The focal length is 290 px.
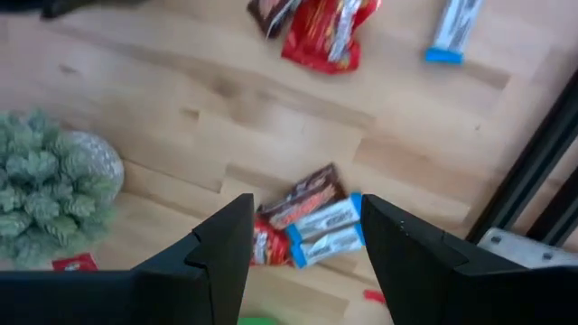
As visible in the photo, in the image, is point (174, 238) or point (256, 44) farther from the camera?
point (174, 238)

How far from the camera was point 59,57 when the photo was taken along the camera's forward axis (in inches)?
12.44

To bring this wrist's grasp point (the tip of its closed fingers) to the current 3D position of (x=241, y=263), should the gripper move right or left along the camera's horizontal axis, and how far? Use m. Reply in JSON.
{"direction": "left", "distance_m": 0.024}

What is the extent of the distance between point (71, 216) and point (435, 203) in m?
0.362

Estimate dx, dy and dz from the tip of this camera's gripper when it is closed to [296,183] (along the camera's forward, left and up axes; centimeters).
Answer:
(21.7, 0.0, -0.7)

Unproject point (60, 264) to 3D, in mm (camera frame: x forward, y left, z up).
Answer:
(415, 323, -150)

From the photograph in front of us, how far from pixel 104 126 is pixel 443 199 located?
390 millimetres

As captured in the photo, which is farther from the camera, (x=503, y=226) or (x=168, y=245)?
(x=168, y=245)

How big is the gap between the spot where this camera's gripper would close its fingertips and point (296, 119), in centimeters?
20.6

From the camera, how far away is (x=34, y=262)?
9.73 inches

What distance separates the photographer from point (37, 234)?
9.80 inches

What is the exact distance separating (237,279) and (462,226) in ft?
1.049

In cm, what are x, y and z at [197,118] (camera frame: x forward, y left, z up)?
(32.0, 9.8, 4.5)

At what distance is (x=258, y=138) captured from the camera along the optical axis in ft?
1.045

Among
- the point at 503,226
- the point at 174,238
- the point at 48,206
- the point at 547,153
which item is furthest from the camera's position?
the point at 174,238

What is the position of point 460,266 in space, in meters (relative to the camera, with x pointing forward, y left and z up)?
(0.058, -0.034, -0.021)

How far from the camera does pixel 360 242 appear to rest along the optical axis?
33.1 cm

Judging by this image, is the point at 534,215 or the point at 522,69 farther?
the point at 534,215

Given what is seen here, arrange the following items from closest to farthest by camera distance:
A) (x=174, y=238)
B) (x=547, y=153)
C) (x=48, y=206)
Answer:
(x=48, y=206), (x=547, y=153), (x=174, y=238)

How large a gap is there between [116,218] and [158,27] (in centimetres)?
24.6

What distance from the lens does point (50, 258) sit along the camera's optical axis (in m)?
0.256

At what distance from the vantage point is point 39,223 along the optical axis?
24.9 centimetres

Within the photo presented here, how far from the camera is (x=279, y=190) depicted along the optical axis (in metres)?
0.336

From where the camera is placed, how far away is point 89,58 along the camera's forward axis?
1.023ft

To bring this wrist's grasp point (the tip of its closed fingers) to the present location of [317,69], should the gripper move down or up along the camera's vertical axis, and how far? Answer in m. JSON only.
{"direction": "up", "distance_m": 0.106}

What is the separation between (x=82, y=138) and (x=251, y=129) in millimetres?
179

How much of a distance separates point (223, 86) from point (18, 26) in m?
0.230
